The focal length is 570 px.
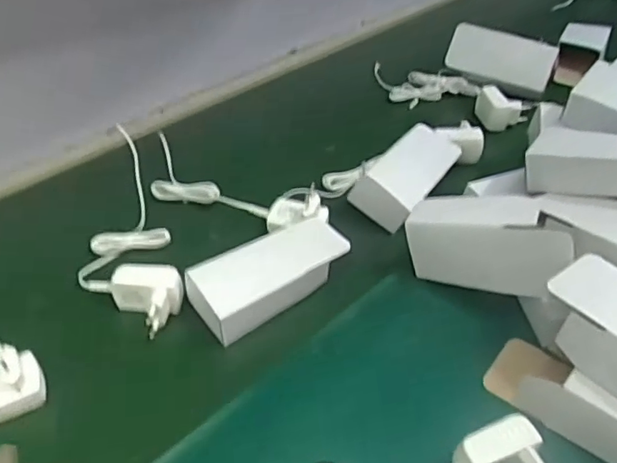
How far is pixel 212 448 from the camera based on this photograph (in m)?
0.427

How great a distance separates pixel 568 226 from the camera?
49.6cm

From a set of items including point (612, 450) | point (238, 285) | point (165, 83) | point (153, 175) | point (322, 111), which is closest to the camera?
point (612, 450)

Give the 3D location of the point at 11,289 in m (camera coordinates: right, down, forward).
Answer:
(-0.287, 0.056, 0.549)

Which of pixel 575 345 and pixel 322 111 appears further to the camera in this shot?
pixel 322 111

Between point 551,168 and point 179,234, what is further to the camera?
point 179,234

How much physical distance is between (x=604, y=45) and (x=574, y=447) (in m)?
0.675

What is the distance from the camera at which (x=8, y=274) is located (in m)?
0.552

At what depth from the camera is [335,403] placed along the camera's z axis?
0.459 meters

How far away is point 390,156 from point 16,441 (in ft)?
1.494

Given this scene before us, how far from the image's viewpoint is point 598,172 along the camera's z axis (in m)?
0.523

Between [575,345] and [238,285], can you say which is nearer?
[575,345]

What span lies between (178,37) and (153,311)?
18.96 inches

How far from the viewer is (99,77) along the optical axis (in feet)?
2.626

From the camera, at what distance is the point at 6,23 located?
56.1cm

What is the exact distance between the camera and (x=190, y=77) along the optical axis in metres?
0.837

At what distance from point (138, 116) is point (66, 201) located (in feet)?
0.929

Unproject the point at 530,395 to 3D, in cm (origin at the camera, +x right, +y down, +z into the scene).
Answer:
(17.2, 12.7, 44.0)

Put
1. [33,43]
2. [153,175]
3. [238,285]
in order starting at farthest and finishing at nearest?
1. [153,175]
2. [33,43]
3. [238,285]

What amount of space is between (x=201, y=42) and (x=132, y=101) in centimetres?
13.3

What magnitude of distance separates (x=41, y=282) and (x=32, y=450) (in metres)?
0.155

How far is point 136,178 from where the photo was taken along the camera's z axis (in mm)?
586

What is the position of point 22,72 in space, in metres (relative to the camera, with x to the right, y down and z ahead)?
(-0.293, -0.163, 0.582)
